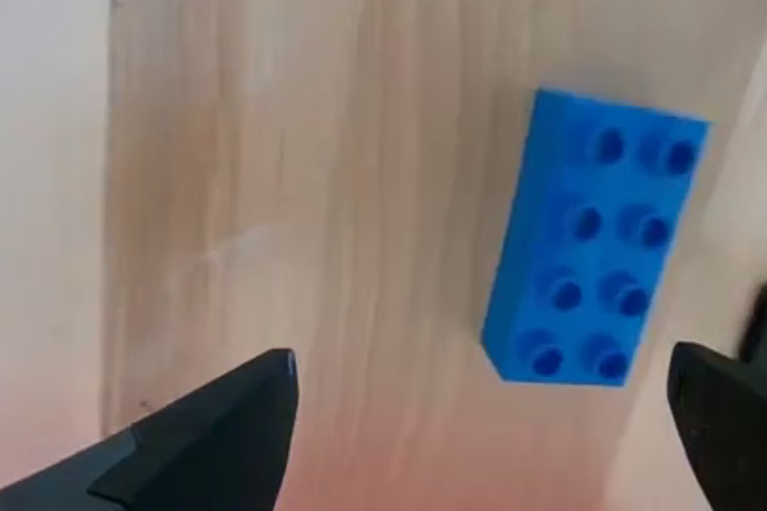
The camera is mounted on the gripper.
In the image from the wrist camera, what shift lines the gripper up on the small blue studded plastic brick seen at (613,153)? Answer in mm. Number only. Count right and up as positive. +27, +36
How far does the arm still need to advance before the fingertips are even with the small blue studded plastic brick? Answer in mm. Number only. 26
